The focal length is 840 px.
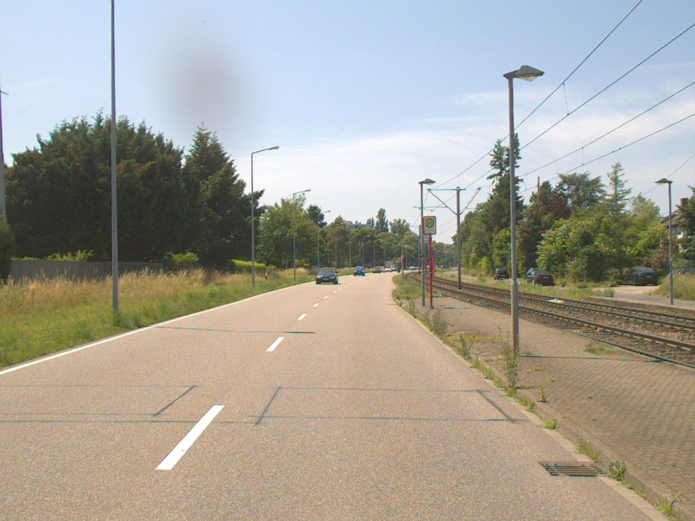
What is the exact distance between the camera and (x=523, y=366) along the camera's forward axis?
12527mm

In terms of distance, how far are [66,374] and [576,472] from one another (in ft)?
26.0

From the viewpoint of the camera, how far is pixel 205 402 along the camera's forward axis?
9.62 meters

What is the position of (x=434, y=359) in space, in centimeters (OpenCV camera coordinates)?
(150, 163, 1453)

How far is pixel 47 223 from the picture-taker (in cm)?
5520

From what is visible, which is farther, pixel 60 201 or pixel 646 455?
pixel 60 201

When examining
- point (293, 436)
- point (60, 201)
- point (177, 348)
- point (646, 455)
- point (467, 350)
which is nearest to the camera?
point (646, 455)

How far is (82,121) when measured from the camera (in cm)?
5600

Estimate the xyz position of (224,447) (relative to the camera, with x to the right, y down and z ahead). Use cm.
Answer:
(-105, 154, 724)

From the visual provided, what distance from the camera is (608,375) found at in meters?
11.0

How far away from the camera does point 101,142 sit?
5466 cm

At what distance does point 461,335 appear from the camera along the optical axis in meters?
17.4

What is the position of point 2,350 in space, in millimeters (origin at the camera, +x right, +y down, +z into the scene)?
(-5335, 1336, 13095)

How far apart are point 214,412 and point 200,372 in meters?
3.41

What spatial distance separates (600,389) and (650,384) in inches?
26.4

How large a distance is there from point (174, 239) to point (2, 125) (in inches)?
828

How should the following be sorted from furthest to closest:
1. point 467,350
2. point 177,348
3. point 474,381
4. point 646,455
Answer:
point 177,348, point 467,350, point 474,381, point 646,455

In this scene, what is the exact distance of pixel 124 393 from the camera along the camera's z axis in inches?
404

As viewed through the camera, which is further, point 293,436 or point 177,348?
point 177,348

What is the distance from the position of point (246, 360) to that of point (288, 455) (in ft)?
22.9

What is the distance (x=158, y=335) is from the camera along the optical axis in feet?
62.2

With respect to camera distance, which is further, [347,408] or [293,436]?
[347,408]

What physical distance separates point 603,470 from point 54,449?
15.0 ft
